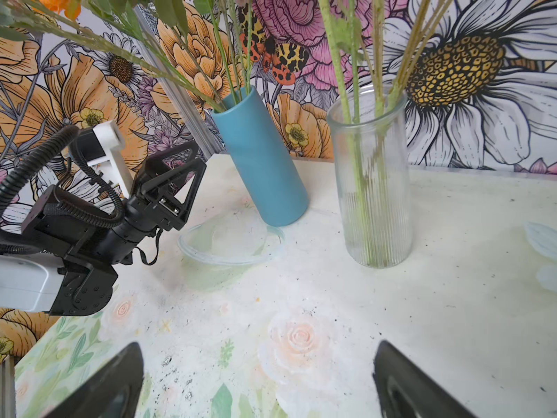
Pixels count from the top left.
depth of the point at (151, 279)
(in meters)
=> Around 0.474 m.
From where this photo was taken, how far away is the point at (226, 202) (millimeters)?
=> Its depth is about 556 mm.
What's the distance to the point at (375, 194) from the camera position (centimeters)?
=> The camera is 27.7 cm from the point at (375, 194).
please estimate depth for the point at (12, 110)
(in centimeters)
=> I'd say 42.7 cm.
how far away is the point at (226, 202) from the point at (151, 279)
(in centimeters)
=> Approximately 22.7 cm.
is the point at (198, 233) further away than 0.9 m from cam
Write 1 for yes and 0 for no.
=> 0
